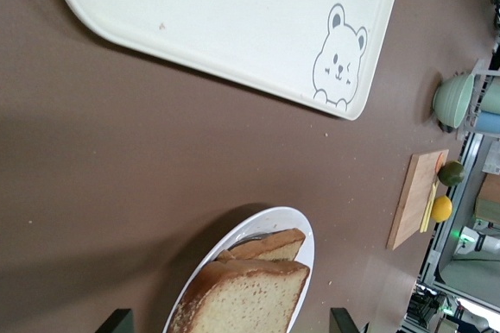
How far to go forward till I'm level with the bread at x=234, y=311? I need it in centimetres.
9.9 cm forward.
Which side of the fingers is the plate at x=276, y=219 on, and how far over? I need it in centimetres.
My estimate is 3.3 cm right.
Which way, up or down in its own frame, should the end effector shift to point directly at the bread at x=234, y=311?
Shift down.
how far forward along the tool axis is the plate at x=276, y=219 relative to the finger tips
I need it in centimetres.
16.5 cm ahead.
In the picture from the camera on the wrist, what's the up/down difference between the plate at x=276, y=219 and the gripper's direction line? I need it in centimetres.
That's 1.8 cm up, gripper frame.
